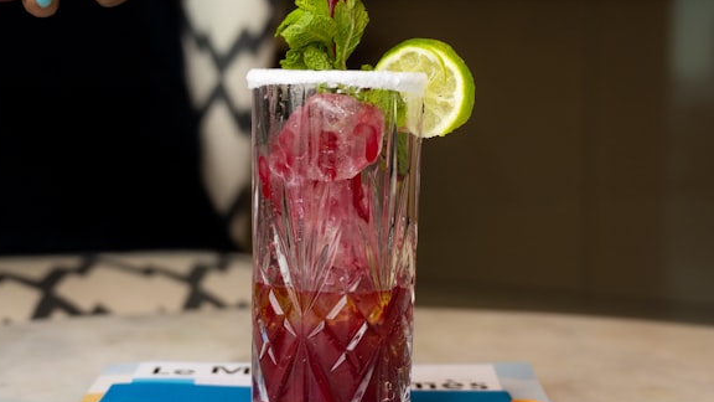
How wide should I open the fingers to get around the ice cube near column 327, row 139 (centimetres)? Just about 4.1 centimetres.
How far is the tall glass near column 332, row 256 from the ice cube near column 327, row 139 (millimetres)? The distance is about 41 millimetres.
